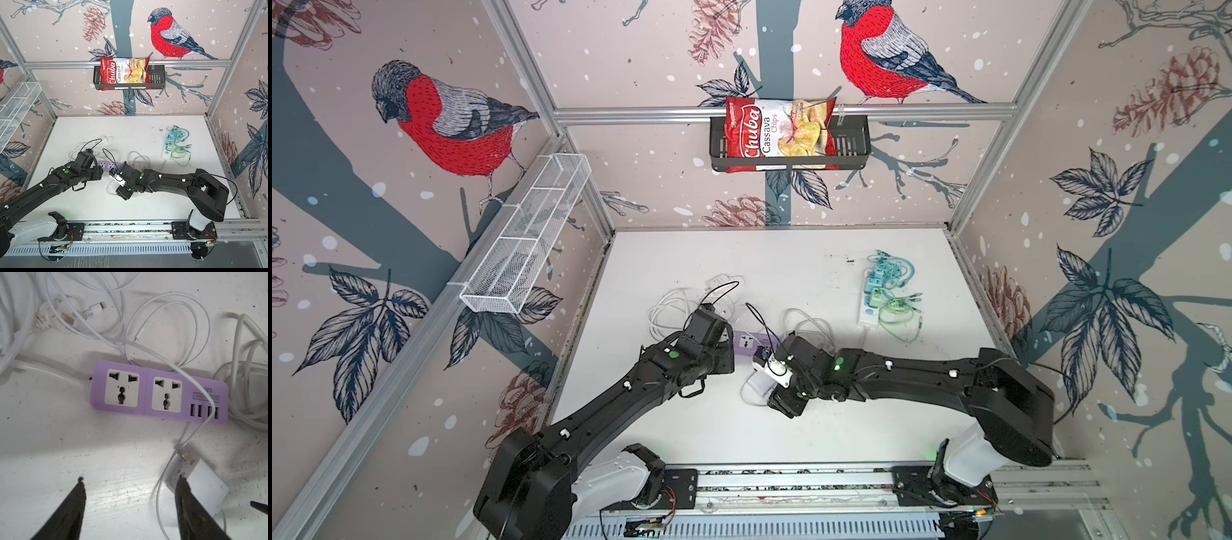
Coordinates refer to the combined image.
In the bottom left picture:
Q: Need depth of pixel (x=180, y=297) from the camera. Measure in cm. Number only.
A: 21
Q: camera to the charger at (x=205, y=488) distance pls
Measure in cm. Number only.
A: 17
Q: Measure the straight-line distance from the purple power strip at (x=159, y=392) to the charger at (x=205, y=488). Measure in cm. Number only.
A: 11
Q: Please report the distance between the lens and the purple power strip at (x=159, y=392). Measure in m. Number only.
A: 0.16
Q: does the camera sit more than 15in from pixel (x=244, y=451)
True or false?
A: false
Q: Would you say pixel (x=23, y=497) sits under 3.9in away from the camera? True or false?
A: false
